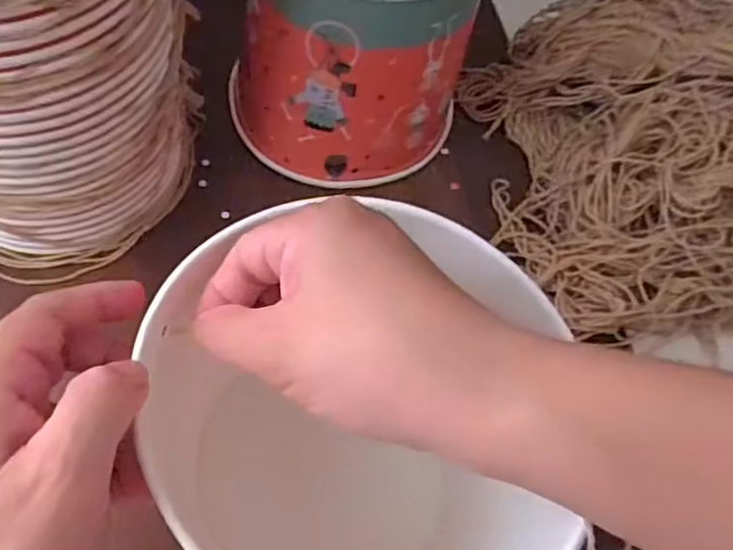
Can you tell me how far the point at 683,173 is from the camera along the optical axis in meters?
0.403

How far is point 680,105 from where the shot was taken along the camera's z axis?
41.5 cm

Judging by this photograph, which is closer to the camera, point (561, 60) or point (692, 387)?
point (692, 387)

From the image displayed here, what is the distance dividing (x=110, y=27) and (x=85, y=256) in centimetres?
15.0

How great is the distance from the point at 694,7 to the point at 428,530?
394 mm

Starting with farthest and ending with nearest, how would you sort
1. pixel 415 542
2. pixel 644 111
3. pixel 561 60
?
pixel 561 60 → pixel 644 111 → pixel 415 542

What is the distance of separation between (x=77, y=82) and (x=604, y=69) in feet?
1.101

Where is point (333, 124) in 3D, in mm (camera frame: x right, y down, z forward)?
(-22, -92, 392)

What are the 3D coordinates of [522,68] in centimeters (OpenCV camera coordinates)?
(10.5, -14.5, 47.9)

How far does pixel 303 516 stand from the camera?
0.329 metres

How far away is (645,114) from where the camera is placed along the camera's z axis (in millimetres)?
406

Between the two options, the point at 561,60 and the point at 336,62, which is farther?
the point at 561,60

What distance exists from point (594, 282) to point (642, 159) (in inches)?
2.99

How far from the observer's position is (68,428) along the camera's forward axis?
0.170 metres

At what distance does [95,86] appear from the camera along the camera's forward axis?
0.290 meters

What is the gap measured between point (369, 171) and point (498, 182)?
0.296 ft

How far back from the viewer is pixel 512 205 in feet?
1.478

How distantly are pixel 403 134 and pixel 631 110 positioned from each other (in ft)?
0.429

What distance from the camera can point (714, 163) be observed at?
1.346 ft

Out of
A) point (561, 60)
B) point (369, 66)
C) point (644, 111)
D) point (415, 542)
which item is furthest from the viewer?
point (561, 60)

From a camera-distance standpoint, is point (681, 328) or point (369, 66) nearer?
point (369, 66)

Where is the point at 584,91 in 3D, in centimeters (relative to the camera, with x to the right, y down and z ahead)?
(13.9, -12.1, 45.9)

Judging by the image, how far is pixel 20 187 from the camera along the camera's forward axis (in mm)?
310
